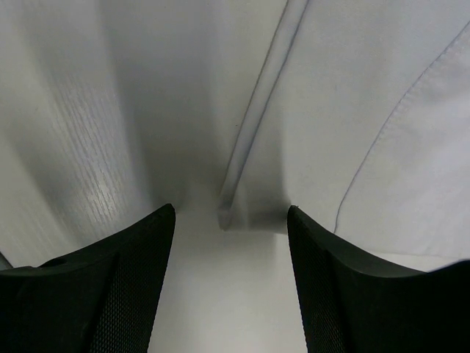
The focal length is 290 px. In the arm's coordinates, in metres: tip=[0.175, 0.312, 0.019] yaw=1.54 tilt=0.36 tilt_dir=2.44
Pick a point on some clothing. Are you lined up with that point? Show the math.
Clothing: pixel (382, 110)
Where the gripper would land: (227, 202)
Error right in the picture ≈ 0.079 m
Error up in the picture ≈ 0.045 m
Picture right, in the arm's axes = (cos(yaw), sin(yaw)) = (cos(1.54), sin(1.54)) = (0.031, 1.000)
Picture up, in the arm's axes = (-sin(yaw), cos(yaw)) = (-1.000, 0.031)
Move = error right * picture right + error up * picture up = 0.079 * (0.031, 1.000) + 0.045 * (-1.000, 0.031) = (-0.043, 0.080) m
New position = tip + move = (0.175, 0.312) + (-0.043, 0.080) = (0.132, 0.392) m
Distance to move = sqrt((-0.043)^2 + 0.080^2) = 0.091 m
Lined up (within 0.02 m)? 0.091 >= 0.02, so no
